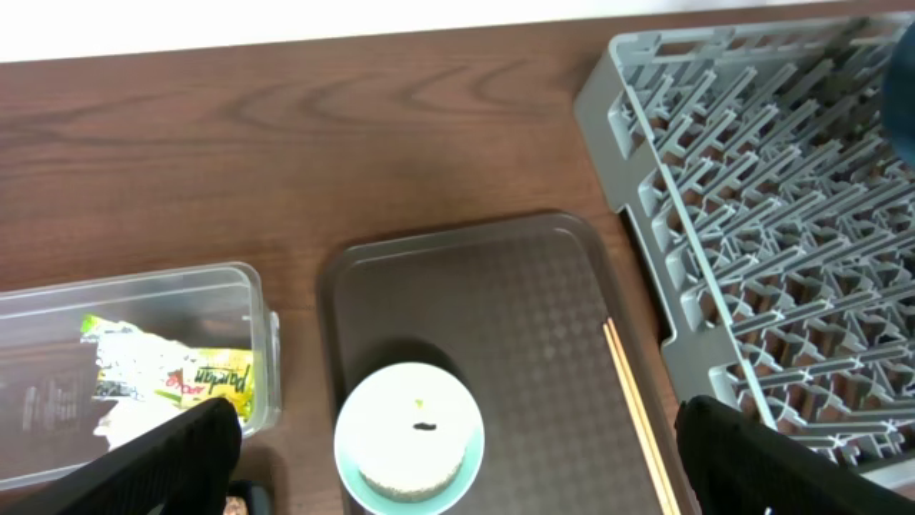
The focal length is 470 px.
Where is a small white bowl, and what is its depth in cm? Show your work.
Pixel: (402, 381)
Edges: (335, 438), (483, 438)
Apparent size = 483 - 335 = 148 px
Physical size ~ 12.2 cm
Distance = focal length * physical size / apparent size = 470 * 12.2 / 148 = 38.7 cm
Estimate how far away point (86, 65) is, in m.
0.524
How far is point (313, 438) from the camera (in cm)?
40.8
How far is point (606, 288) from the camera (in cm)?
49.1
